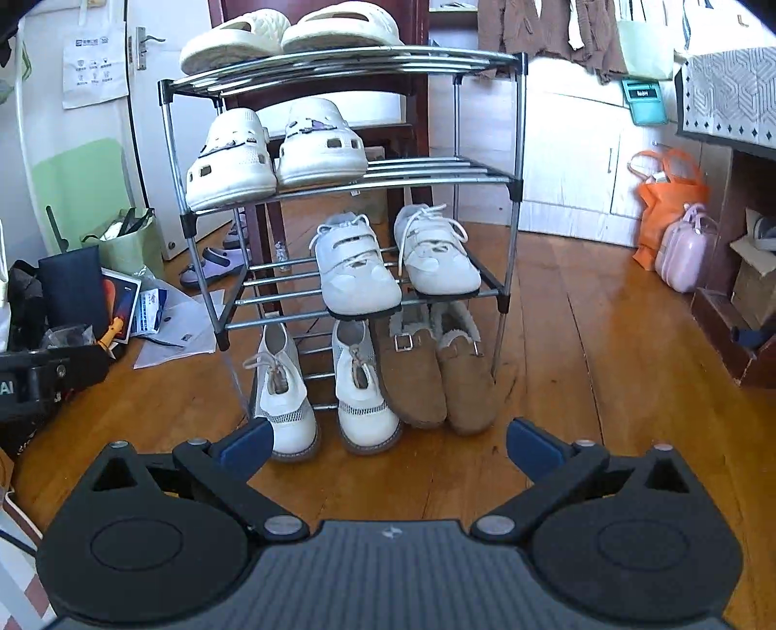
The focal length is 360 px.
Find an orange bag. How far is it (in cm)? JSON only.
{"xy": [664, 197], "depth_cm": 91.3}
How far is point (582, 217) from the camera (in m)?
1.229
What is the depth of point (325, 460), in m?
0.524
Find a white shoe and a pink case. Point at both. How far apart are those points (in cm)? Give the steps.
White shoe: at (429, 239), depth ≈ 55.1 cm
Pink case: at (688, 241), depth ≈ 81.6 cm
Gap in the image plane ≈ 89.4 cm
Depth gap = 81.6 − 55.1 = 26.5 cm
Distance = √(gap in the image plane² + depth gap²) = √(89.4² + 26.5²) = 93.2 cm
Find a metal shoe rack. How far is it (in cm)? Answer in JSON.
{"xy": [279, 70], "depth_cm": 37.7}
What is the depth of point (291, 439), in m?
0.504
